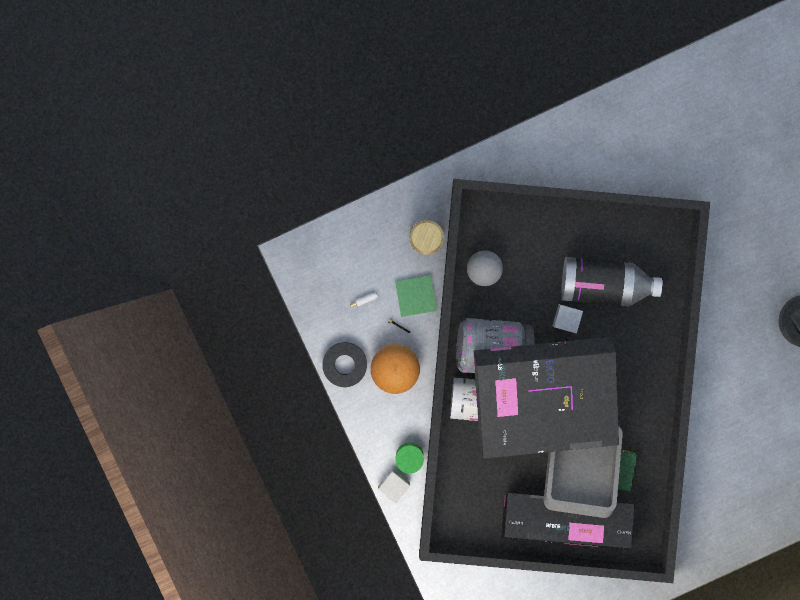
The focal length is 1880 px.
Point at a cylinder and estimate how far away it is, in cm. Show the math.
Location: (409, 457)
Endpoints: (410, 442), (410, 473)
Size in pixels = 473 - 442 = 31 px
Physical size: about 4.9 cm
Distance = focal length * physical size / size in pixels = 1880 * 4.9 / 31 = 297.2 cm
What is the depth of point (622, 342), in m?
3.01
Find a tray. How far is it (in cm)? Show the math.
Location: (583, 480)
Endpoints: (547, 466), (618, 472)
Size in pixels = sqrt((618 - 547)^2 + (472 - 466)^2) = 71 px
Physical size: about 11.4 cm
Distance = focal length * physical size / size in pixels = 1880 * 11.4 / 71 = 301.9 cm
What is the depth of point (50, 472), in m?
3.84
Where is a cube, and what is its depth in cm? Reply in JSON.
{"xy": [567, 318], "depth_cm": 296.9}
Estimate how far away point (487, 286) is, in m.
3.00
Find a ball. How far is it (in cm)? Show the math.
Location: (484, 268)
Endpoints: (467, 268), (502, 268)
Size in pixels = 502 - 467 = 35 px
Physical size: about 5.5 cm
Distance = focal length * physical size / size in pixels = 1880 * 5.5 / 35 = 295.4 cm
